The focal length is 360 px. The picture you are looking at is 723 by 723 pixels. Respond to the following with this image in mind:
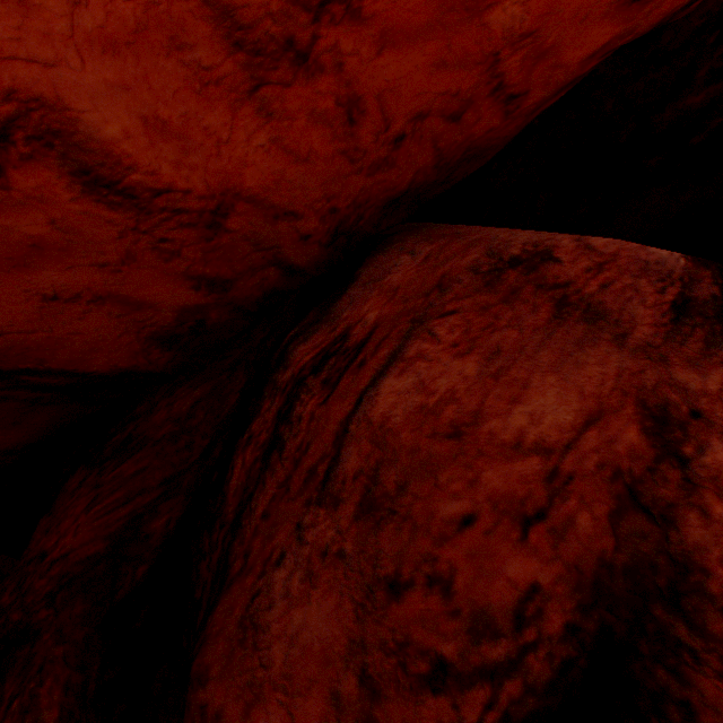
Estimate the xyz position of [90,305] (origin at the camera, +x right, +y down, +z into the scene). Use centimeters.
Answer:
(-205, -42, 274)

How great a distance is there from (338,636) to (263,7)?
112 inches

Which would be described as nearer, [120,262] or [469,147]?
[120,262]

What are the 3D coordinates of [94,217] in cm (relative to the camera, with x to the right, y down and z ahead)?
(-165, -89, 223)

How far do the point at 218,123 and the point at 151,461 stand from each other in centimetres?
255

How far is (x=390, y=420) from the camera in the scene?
1904mm

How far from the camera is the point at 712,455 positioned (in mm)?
1483

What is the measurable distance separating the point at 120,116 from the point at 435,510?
8.15ft

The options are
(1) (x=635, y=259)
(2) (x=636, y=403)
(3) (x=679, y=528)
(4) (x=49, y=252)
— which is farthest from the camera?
(1) (x=635, y=259)

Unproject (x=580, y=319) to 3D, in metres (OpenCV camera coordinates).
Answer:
(1.29, -0.25, 2.13)

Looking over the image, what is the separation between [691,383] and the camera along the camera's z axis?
1.72 meters

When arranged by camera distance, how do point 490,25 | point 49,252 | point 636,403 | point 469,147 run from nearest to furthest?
point 636,403 < point 490,25 < point 49,252 < point 469,147

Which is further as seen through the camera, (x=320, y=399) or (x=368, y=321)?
(x=368, y=321)

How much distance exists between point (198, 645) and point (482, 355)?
6.92ft

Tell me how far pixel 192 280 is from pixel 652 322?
10.3 ft

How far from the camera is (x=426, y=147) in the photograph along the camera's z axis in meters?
2.88

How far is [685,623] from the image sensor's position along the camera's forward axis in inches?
49.8

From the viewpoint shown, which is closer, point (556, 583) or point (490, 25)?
point (556, 583)

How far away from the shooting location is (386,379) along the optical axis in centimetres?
215

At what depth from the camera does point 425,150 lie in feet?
9.54

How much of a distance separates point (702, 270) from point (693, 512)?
181cm

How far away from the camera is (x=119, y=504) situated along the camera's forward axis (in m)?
2.87

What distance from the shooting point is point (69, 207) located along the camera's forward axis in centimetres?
213
